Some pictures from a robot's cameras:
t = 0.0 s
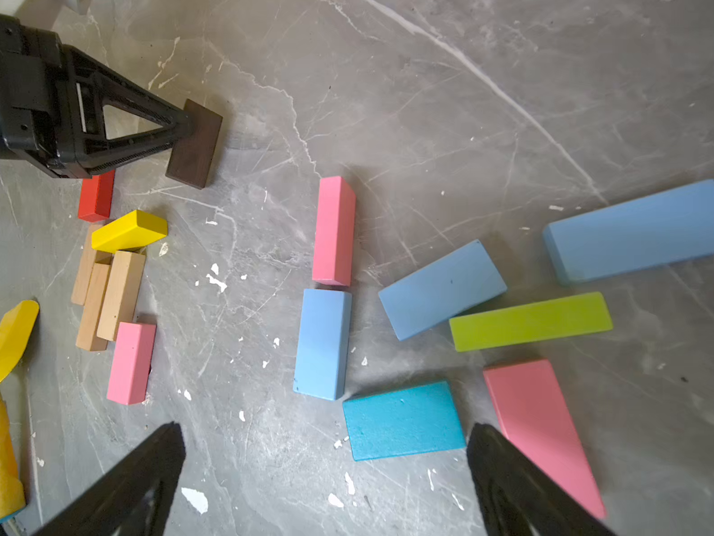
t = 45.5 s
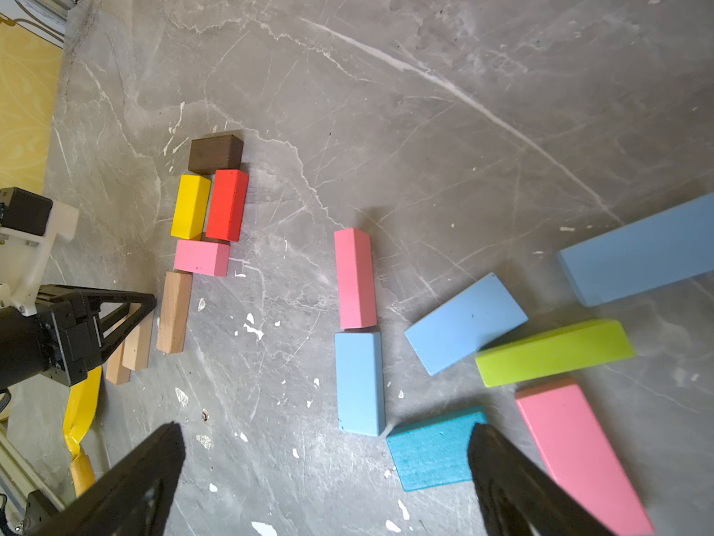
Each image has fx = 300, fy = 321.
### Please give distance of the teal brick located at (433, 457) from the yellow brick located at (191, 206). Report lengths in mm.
Straight line: 279 millimeters.

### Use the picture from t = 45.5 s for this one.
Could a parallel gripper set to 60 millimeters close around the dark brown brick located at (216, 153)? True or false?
true

